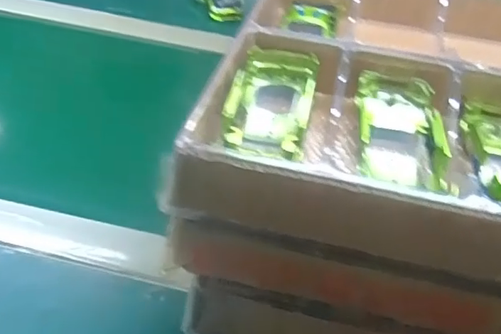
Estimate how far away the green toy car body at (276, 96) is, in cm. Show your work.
Edge pixels: (278, 49), (261, 156)
Actual size: about 7.7 cm
Size in pixels = sqrt((278 - 261)^2 + (156 - 49)^2) = 108 px
Focal length: about 520 px
Depth = focal length * actual size / size in pixels = 520 * 7.7 / 108 = 37.1 cm
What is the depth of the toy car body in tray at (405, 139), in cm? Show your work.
Edge pixels: (408, 77), (409, 187)
Actual size: about 7.6 cm
Size in pixels = sqrt((409 - 408)^2 + (187 - 77)^2) = 110 px
Depth = focal length * actual size / size in pixels = 520 * 7.6 / 110 = 35.9 cm
